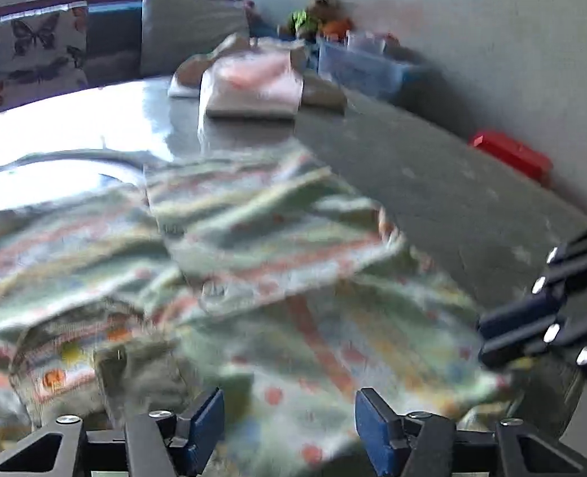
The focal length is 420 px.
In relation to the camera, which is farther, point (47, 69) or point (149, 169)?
point (47, 69)

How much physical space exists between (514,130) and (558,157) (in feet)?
0.691

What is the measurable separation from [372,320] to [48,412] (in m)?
0.180

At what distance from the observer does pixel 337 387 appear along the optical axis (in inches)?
7.57

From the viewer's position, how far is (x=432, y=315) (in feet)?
0.816

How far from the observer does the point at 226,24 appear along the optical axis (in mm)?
1915

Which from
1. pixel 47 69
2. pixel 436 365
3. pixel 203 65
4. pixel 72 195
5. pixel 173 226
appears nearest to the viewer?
pixel 436 365

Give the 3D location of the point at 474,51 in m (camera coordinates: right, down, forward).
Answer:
(0.738, -0.799, 1.505)

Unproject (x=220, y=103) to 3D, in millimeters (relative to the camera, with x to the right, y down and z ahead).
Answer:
(-88, -167, 491)

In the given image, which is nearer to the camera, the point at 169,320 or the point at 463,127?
the point at 169,320

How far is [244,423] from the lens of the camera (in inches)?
6.42

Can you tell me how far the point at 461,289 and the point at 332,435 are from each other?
17.5 cm

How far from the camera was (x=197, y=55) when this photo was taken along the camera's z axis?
1808 millimetres

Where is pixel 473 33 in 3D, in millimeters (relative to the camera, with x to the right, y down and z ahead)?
(732, -874, 1479)

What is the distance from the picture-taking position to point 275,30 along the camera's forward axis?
2108 mm

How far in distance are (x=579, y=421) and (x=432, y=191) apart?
27.3 centimetres

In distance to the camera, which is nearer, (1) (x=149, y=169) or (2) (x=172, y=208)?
(2) (x=172, y=208)

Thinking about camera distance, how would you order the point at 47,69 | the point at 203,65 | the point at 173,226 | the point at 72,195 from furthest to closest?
the point at 47,69
the point at 203,65
the point at 72,195
the point at 173,226

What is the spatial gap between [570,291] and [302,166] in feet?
0.828

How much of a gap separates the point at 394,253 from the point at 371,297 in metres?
0.048

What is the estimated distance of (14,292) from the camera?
0.718 feet

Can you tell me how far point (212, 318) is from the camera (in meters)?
0.207

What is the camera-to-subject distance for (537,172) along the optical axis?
4.027ft
